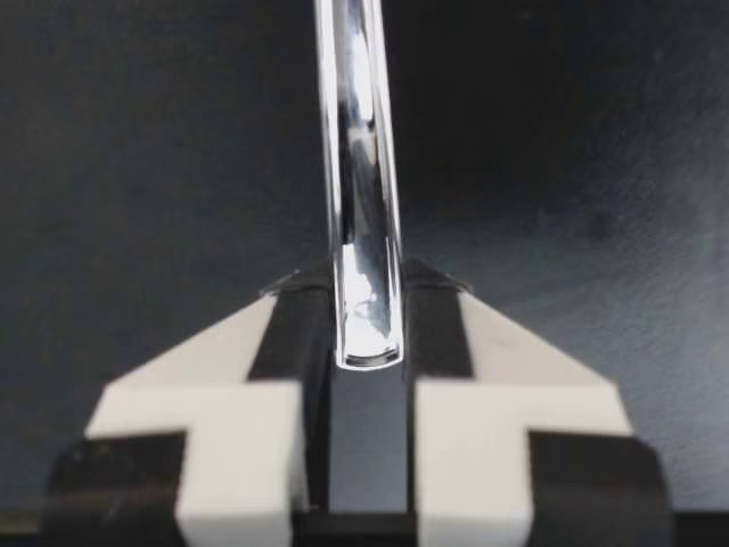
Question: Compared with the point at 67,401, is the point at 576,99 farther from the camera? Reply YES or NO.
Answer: NO.

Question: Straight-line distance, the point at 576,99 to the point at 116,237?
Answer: About 142 millimeters.

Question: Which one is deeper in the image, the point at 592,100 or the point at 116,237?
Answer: The point at 116,237.

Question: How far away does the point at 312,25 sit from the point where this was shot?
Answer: About 193 millimeters.

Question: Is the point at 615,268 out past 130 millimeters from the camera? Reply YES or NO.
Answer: YES.

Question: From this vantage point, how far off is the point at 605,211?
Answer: About 190 millimeters.

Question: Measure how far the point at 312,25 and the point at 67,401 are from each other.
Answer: About 157 millimeters.

